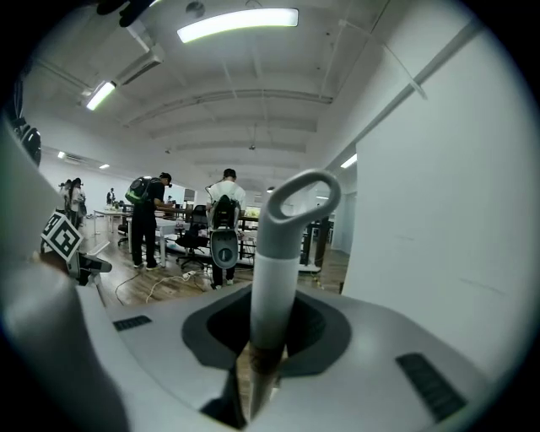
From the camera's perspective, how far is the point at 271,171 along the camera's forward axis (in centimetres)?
545.5

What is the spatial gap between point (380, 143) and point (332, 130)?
4.538 feet

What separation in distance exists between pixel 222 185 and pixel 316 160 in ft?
7.863

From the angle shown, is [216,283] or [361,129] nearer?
[361,129]

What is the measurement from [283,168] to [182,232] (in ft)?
14.779

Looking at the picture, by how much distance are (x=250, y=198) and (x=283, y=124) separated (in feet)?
12.182

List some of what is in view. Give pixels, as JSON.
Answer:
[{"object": "broom handle", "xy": [276, 252]}]

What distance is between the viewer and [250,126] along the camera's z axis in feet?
9.740

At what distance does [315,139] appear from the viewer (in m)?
2.953

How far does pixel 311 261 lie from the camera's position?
2.752 m

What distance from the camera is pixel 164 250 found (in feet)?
5.806

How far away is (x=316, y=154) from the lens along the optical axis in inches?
112.87

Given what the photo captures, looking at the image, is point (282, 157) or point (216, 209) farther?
point (282, 157)

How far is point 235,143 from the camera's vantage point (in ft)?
13.338

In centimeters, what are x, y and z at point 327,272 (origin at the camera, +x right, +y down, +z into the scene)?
(118.1, 115.4, 241.4)

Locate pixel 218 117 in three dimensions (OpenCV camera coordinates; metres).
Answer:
(-1.373, -2.636, 2.720)

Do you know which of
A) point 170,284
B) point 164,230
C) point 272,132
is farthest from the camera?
point 272,132

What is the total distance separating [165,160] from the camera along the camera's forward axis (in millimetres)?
4031
